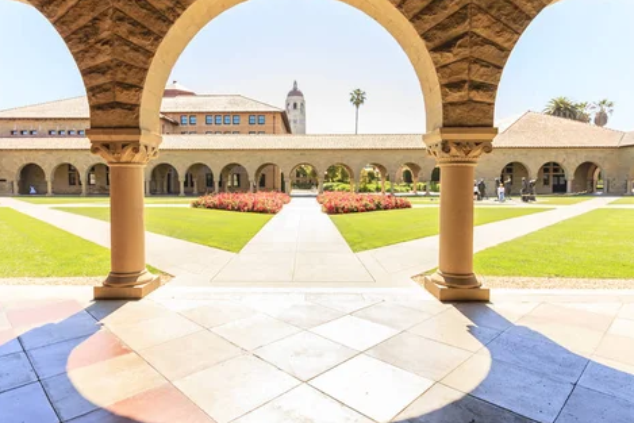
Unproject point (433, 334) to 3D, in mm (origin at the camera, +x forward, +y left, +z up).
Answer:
(4130, -1306, -1386)

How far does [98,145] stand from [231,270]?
3.41 m

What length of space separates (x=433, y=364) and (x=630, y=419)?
4.52ft

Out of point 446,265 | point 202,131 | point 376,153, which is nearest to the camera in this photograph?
point 446,265

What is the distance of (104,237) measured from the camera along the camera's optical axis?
1102cm

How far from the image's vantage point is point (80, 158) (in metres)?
35.9

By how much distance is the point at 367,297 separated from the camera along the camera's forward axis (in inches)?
211

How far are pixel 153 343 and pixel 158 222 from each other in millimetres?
12055

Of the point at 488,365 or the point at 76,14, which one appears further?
the point at 76,14

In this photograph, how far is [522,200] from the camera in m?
28.6

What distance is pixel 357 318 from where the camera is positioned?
4.56 m

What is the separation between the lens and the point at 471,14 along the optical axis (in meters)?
4.64

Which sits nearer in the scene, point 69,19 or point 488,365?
point 488,365

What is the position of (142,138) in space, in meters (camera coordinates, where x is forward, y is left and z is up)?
(4.91, 2.51, 1.05)

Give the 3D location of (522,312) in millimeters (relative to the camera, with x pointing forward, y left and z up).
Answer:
(4839, -2687, -1322)

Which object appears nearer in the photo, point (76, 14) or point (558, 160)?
point (76, 14)

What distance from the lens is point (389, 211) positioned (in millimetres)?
20670

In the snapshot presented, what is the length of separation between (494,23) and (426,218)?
12588 millimetres

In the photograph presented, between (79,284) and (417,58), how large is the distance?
6740 mm

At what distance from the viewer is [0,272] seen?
6.61m

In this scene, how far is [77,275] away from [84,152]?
3581 centimetres

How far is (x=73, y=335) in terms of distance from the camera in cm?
390

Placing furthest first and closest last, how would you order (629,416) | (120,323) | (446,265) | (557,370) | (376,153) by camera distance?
(376,153), (446,265), (120,323), (557,370), (629,416)
